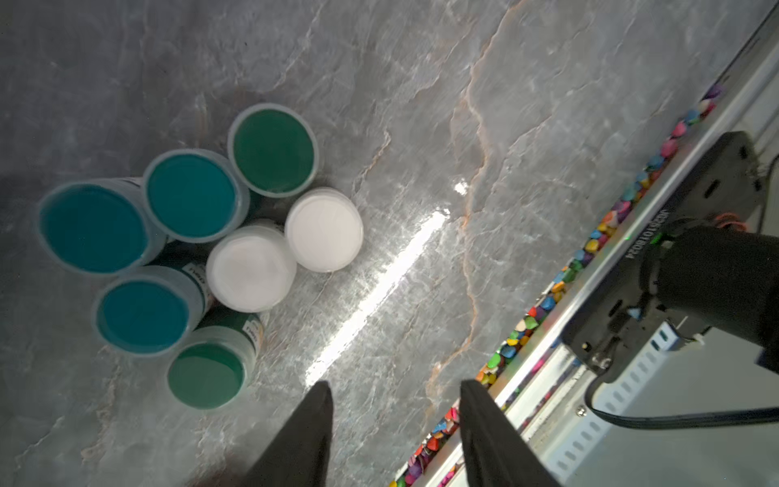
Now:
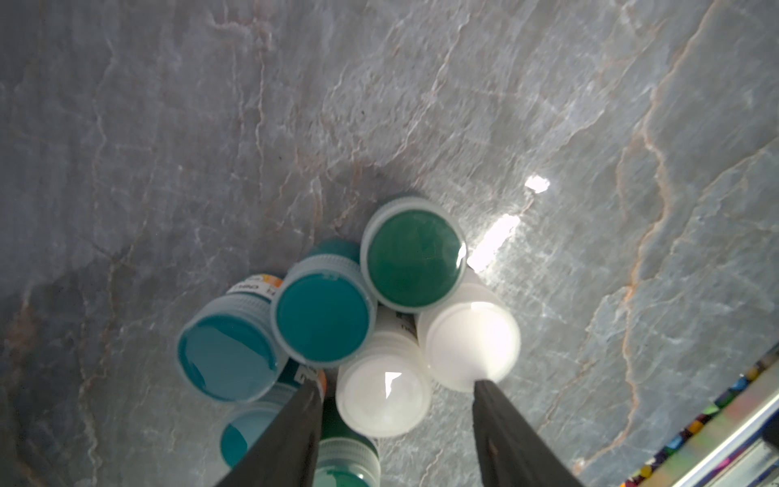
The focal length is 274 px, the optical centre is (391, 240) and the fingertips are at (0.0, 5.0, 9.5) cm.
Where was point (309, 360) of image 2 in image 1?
[180, 236]
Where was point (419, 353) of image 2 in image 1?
[284, 241]
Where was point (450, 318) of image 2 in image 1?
[306, 207]
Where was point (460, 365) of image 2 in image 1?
[314, 246]
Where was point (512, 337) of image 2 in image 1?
[357, 230]
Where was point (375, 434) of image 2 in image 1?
[244, 308]
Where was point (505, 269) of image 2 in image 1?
[371, 195]
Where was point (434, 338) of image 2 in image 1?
[293, 224]
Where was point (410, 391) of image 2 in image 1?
[273, 269]
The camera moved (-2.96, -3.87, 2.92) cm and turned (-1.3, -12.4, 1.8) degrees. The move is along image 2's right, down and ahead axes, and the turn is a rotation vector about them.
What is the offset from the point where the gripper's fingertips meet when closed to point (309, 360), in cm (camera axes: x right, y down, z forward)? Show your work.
In image 1: (180, 236)
Lens distortion: small
Without the rotation = (180, 236) rotated by (1.3, 12.4, -1.8) degrees = (262, 236)
Shift in y = 236 - 360 = -124 px
Pixels from centre = 236 - 240 = -4 px
Depth = (focal length × move down - pixels from centre × move ahead) / shift = (274 × (-3.87) - (-4) × 2.92) / (-124) = (-1060.38 - (-11.68)) / (-124) = -1048.7 / (-124) = 8.5 cm
Right of the camera ≈ -2.6 cm
Down from the camera ≈ 3.5 cm
From the fingertips = (right, down, depth) - fingertips = (-2.6, 3.5, 8.5) - (0.0, 5.0, 9.5) = (-2.6, -1.5, -1.0) cm
Would the fingertips close on that exact spot? no
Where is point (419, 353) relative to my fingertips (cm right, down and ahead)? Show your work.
In image 1: (284, 241)
Lens distortion: small
Without the rotation = (284, 241) rotated by (1.3, 12.4, -1.8) degrees = (348, 237)
Shift in y = 237 - 353 = -116 px
Pixels from centre = 237 - 240 = -3 px
Depth = (focal length × move down - pixels from centre × move ahead) / shift = (274 × (-3.87) - (-3) × 2.92) / (-116) = (-1060.38 - (-8.76)) / (-116) = -1051.62 / (-116) = 9.1 cm
Right of the camera ≈ 0.9 cm
Down from the camera ≈ 3.5 cm
From the fingertips = (right, down, depth) - fingertips = (0.9, 3.5, 9.1) - (0.0, 5.0, 9.5) = (0.9, -1.5, -0.4) cm
Would the fingertips close on that exact spot? maybe
